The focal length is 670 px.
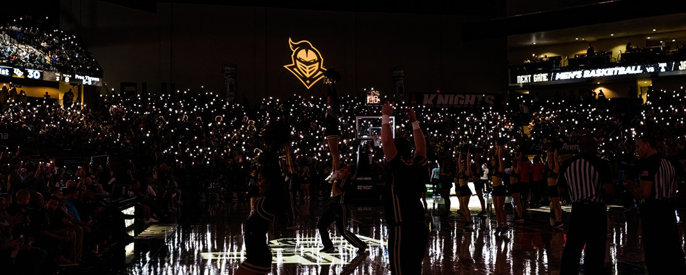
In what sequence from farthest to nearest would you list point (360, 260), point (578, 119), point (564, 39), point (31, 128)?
point (564, 39)
point (578, 119)
point (31, 128)
point (360, 260)

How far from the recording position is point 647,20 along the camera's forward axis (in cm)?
3002

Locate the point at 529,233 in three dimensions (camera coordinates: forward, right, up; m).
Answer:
(11.89, 3.35, -1.71)

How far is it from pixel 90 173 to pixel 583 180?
38.5 ft

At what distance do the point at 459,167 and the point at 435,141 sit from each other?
45.9ft

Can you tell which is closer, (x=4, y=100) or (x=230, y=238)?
(x=230, y=238)

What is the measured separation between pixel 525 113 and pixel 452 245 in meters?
22.3

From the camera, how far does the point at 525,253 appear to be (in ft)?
30.8

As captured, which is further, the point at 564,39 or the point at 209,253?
the point at 564,39

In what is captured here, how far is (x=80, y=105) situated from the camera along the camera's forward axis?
29236 millimetres

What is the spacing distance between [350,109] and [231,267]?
22097 millimetres

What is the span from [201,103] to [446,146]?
1156cm

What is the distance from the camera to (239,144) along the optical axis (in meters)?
26.6

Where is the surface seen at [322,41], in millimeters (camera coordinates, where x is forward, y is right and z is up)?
(36209, -1058, 5223)

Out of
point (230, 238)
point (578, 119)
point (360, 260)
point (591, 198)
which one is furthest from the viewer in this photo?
point (578, 119)

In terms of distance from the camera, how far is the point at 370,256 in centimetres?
952

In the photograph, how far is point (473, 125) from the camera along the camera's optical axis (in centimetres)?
3025

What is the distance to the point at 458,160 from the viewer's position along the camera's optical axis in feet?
45.9

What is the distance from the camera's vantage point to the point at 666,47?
101 feet

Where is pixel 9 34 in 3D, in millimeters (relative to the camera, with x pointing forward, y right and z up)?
(31388, -15257, 4759)

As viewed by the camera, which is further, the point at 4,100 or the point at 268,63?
the point at 268,63

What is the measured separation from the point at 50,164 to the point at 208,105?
46.4ft

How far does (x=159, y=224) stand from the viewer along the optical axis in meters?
16.2
